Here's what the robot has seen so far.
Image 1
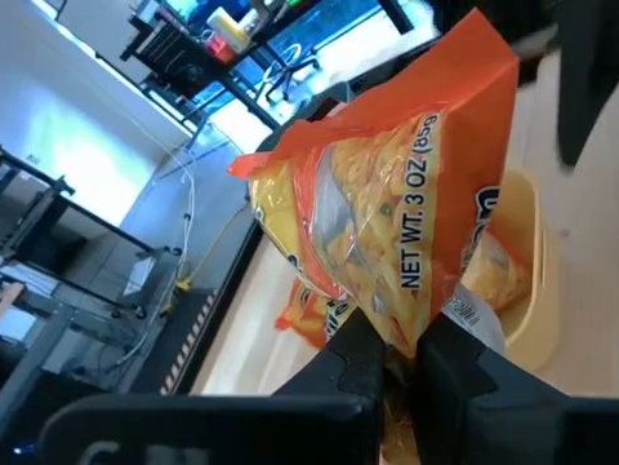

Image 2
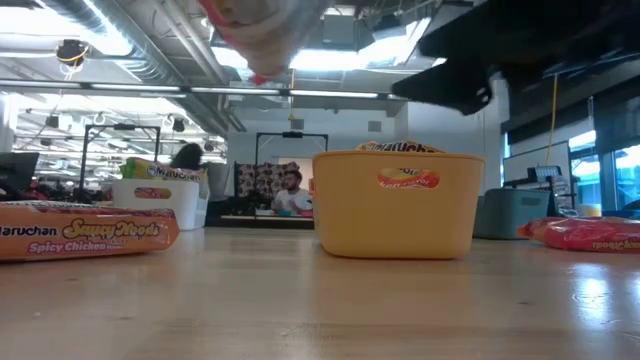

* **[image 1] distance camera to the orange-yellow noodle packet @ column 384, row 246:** 8cm
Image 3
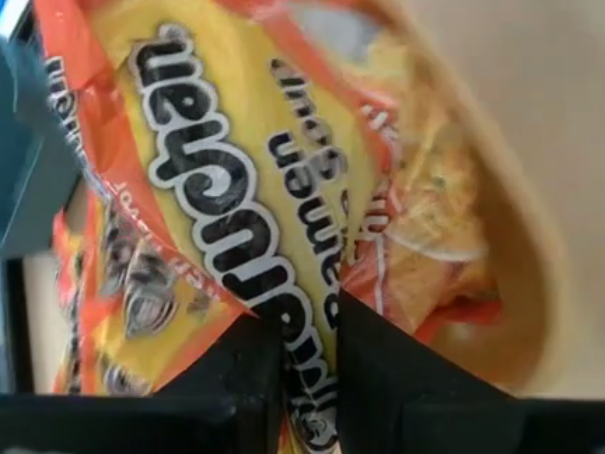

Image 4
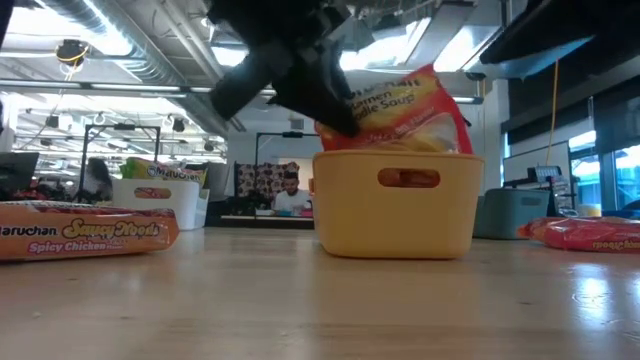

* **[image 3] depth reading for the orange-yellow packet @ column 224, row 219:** 8cm
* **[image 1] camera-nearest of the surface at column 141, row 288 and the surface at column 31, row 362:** The surface at column 31, row 362
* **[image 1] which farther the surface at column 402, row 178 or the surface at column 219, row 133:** The surface at column 219, row 133
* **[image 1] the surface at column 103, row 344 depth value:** 308cm
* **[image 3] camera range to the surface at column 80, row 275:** 19cm
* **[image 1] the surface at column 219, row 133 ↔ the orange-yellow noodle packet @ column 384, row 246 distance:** 449cm
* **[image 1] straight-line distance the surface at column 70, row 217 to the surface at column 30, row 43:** 155cm
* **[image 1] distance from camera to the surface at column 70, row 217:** 374cm
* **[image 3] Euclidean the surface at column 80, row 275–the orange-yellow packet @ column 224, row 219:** 14cm
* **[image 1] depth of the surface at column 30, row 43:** 384cm
